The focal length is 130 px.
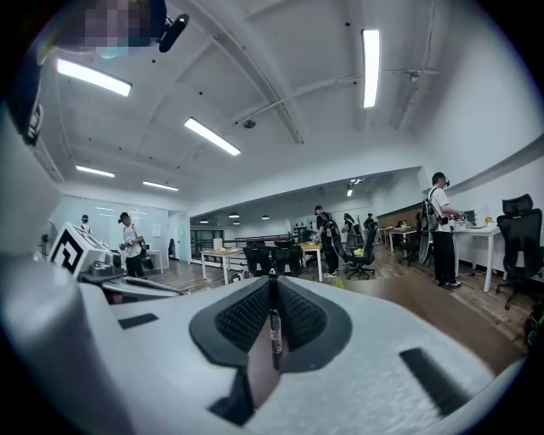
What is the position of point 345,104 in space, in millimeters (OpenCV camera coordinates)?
(1490, -2257, 1931)

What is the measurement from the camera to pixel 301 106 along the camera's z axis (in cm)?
210.1

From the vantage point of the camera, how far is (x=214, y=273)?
3.55 metres

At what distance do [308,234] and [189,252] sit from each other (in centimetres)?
516.8

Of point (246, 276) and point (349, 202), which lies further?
point (349, 202)

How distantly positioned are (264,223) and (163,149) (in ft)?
14.87

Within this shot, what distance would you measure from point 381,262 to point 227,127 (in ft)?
17.55

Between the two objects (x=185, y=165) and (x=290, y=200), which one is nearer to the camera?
(x=185, y=165)

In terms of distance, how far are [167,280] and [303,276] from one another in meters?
3.71

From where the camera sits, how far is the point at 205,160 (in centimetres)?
379.7

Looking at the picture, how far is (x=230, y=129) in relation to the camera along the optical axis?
81.10 inches

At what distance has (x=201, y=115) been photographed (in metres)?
2.19

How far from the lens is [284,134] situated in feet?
9.90

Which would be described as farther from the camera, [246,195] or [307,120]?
[246,195]

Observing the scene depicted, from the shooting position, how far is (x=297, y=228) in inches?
212.18

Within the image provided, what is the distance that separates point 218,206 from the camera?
4.50 m

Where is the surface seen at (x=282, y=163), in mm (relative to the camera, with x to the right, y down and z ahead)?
(265, -1426, 3430)
